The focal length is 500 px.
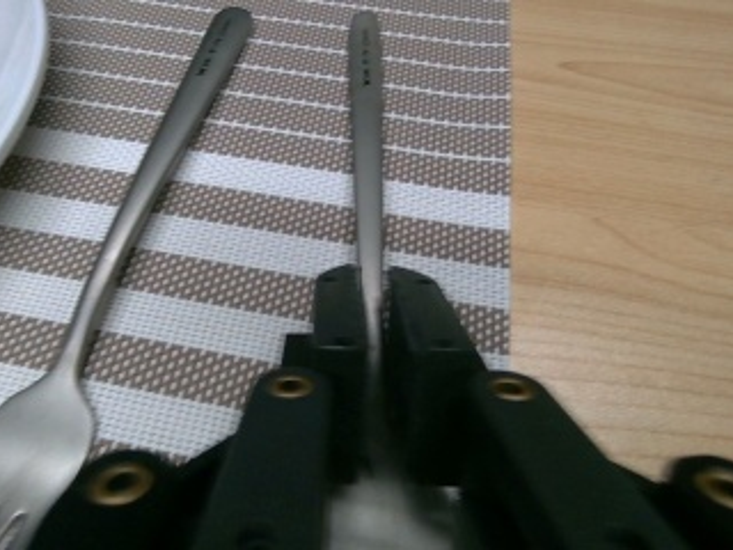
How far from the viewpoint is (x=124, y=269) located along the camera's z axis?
11.8 centimetres

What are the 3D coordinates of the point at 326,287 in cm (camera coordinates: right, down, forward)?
(-0.7, 0.2, 9.0)

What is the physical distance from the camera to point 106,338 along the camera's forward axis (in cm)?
10.9

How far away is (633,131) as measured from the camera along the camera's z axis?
0.155 m

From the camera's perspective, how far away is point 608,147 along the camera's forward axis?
151mm

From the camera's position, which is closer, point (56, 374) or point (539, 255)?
point (56, 374)

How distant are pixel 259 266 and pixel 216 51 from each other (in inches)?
3.06

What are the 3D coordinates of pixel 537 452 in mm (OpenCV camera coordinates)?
(19, 20, 58)

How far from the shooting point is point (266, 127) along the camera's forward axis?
144mm

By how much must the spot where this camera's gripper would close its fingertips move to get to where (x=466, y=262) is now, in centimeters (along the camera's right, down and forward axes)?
(2.4, -1.0, 1.4)

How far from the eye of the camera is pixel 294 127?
0.474ft

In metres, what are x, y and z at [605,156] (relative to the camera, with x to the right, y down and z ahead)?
(0.069, -0.034, 0.148)

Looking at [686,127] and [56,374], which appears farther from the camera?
[686,127]

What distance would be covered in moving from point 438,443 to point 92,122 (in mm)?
131

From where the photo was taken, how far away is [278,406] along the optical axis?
6.3 cm

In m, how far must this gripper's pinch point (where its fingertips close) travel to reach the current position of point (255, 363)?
0.028

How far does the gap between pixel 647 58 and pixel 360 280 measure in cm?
14.1

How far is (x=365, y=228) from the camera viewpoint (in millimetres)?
127

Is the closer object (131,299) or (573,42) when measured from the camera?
(131,299)

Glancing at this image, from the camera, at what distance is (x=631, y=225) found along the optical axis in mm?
137

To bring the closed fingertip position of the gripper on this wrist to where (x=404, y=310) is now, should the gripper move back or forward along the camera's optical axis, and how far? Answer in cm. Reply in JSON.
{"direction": "back", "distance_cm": 3.0}

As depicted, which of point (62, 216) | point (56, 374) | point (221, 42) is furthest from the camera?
point (221, 42)

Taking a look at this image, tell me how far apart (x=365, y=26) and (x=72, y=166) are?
0.103m

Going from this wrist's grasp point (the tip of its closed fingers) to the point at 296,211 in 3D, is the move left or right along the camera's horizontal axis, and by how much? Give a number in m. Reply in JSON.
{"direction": "left", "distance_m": 0.019}

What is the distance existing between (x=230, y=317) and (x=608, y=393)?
0.284ft

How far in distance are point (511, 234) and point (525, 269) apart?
0.010 m

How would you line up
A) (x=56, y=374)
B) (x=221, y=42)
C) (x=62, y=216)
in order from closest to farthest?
(x=56, y=374)
(x=62, y=216)
(x=221, y=42)
